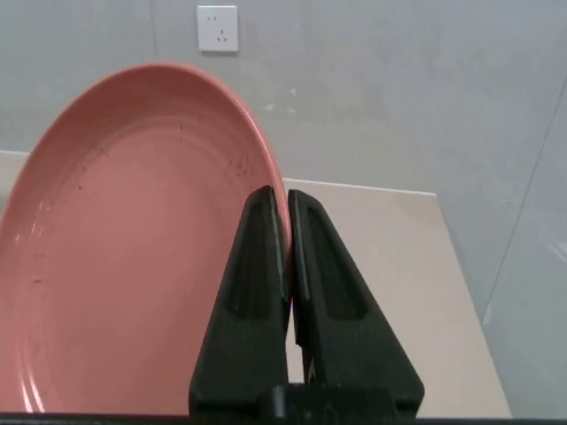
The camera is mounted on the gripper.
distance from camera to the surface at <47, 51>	843 mm
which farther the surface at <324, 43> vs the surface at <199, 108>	the surface at <324, 43>
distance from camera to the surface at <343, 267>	91 mm
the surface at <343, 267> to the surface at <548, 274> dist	987 mm
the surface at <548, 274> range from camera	890 mm
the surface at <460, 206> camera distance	852 mm
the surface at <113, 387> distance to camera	151 mm
